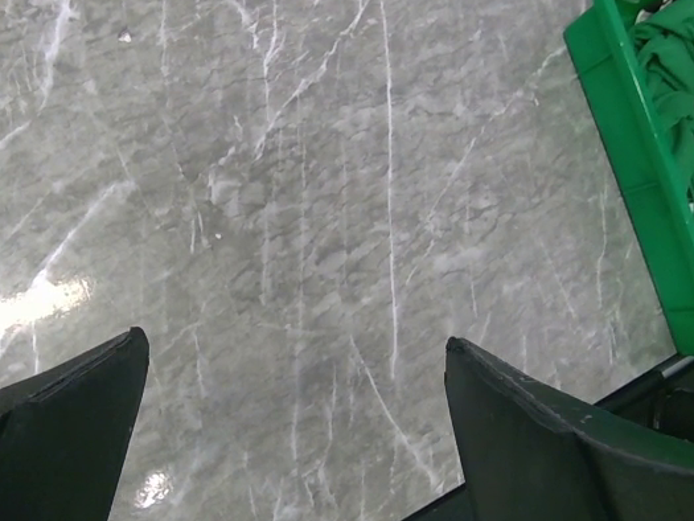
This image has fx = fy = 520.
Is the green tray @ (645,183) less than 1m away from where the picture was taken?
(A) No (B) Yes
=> B
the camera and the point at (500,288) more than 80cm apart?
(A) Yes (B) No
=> B
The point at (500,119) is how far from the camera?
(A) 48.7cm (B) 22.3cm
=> A
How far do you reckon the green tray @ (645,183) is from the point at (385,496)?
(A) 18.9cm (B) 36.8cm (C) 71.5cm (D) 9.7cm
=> B
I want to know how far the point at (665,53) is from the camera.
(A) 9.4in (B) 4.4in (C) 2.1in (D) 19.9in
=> D
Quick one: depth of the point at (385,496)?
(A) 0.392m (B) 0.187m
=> A
